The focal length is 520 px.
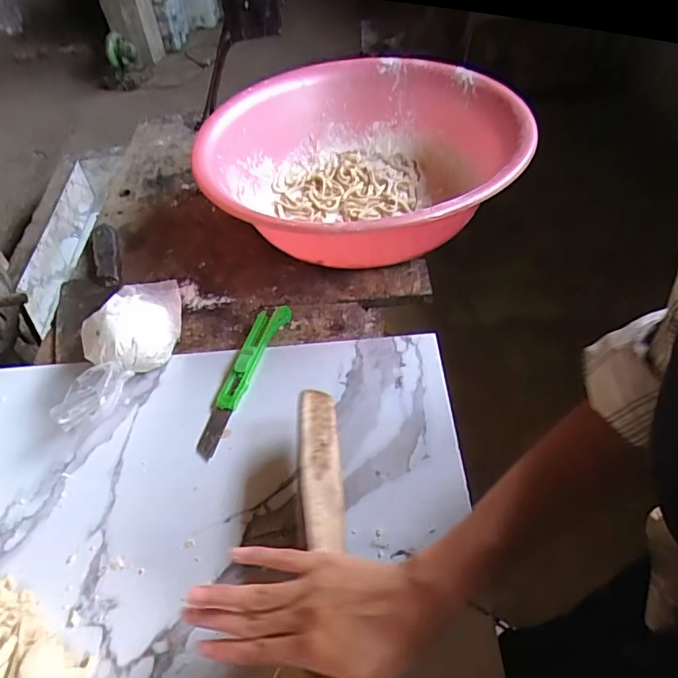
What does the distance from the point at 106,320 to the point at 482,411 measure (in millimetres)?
1366

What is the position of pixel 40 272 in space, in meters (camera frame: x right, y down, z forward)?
(-1.049, -0.233, 1.836)

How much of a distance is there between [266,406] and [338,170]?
0.426 meters

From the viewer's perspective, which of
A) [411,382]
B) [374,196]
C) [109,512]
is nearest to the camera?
[109,512]

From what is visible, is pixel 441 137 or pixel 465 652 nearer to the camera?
pixel 465 652

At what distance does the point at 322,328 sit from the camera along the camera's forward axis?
601 mm

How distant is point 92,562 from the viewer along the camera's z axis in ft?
1.420

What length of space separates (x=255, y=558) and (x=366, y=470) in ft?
0.451

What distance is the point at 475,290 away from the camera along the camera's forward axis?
181.2 centimetres

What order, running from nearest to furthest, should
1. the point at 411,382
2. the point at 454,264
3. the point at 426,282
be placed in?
the point at 411,382, the point at 426,282, the point at 454,264

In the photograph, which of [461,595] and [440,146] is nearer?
[461,595]

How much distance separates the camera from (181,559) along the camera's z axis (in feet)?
1.413

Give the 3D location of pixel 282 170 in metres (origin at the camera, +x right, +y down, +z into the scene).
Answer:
(-0.087, -0.260, 0.808)

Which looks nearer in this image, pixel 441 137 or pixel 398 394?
pixel 398 394

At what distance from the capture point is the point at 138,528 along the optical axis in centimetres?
44.8

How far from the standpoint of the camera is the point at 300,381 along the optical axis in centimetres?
53.4

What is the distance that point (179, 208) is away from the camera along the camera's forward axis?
0.783 meters

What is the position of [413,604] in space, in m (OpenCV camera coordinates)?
(0.048, 0.170, 0.335)

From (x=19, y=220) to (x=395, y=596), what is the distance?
249.7 centimetres

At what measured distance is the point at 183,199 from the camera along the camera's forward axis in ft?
2.590

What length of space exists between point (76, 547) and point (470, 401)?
1372 millimetres

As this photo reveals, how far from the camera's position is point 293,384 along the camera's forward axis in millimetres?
528

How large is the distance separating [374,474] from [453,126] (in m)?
0.535
